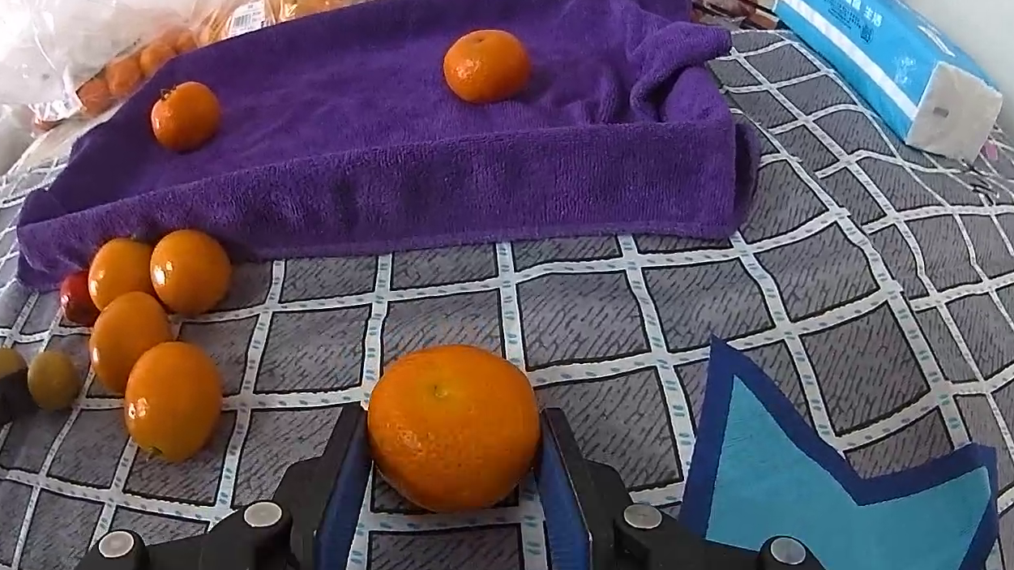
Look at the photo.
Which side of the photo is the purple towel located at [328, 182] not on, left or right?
right
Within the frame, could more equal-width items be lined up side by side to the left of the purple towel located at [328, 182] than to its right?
no
